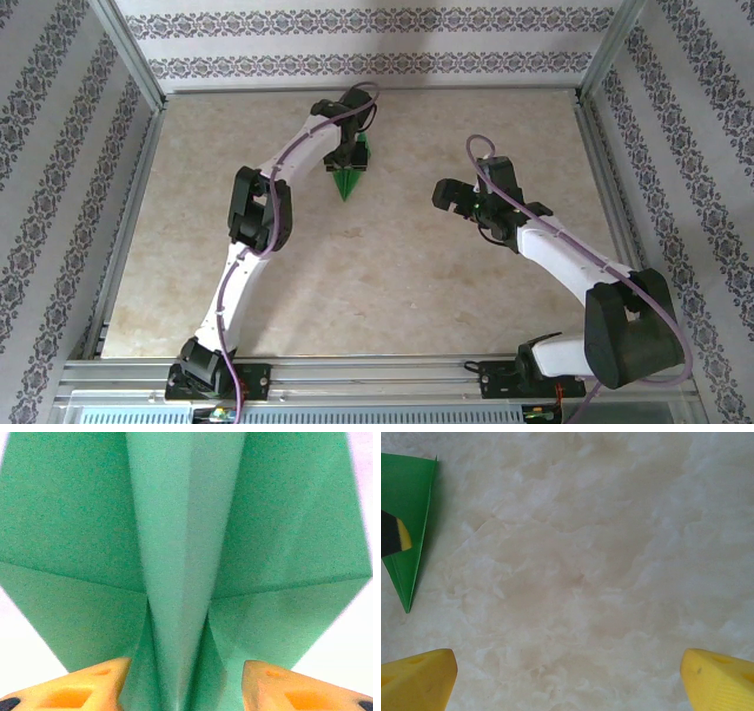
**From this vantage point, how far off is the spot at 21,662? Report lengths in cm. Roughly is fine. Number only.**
11

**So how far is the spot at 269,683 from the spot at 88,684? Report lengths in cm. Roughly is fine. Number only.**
5

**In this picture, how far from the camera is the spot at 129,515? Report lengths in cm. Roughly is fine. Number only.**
9

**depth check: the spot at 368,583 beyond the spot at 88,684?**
Yes

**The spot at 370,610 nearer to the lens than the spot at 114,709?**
No

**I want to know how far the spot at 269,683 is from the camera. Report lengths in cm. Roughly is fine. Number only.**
7

